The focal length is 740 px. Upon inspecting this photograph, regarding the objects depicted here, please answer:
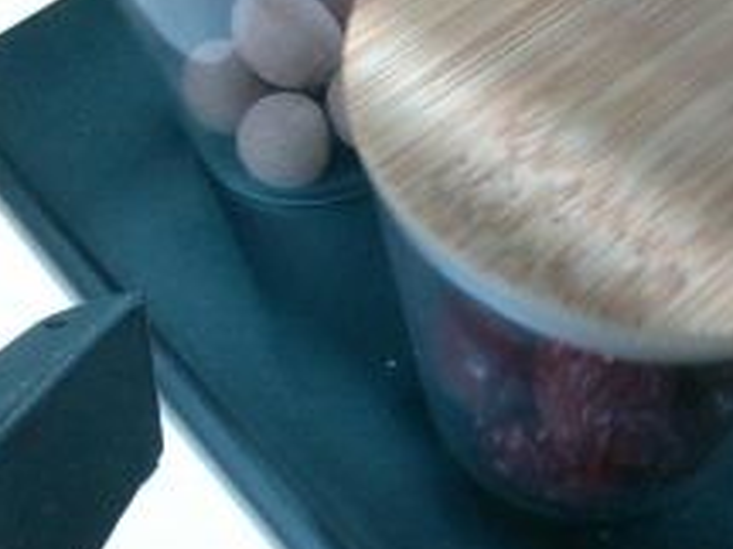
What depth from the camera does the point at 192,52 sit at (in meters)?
0.138

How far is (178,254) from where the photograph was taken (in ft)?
0.568

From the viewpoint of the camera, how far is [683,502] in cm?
13.0

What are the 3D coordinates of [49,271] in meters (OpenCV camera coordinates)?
(-0.076, -0.001, 0.186)

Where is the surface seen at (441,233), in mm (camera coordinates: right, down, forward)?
(7, -4, 66)

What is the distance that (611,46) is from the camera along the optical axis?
0.237 ft

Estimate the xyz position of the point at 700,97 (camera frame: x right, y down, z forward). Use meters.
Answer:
(0.032, -0.017, 0.067)

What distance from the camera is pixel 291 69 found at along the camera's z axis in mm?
141

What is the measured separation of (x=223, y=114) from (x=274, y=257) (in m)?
0.034

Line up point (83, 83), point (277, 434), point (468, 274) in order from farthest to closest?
point (83, 83), point (277, 434), point (468, 274)

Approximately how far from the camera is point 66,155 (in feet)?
0.631

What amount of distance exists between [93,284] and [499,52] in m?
0.120

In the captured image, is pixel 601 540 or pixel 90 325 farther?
pixel 601 540

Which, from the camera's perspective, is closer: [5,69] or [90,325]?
[90,325]

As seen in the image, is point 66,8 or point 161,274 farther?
point 66,8

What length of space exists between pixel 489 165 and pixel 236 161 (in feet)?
0.361

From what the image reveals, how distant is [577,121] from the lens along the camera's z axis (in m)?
0.068

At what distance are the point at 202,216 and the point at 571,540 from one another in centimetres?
10.8

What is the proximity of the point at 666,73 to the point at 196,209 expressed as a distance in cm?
12.9

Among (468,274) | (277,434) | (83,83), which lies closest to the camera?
(468,274)

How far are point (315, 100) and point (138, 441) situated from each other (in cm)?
8.6

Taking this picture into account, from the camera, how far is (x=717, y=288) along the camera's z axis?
5.8 centimetres

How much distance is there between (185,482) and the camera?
0.156 meters
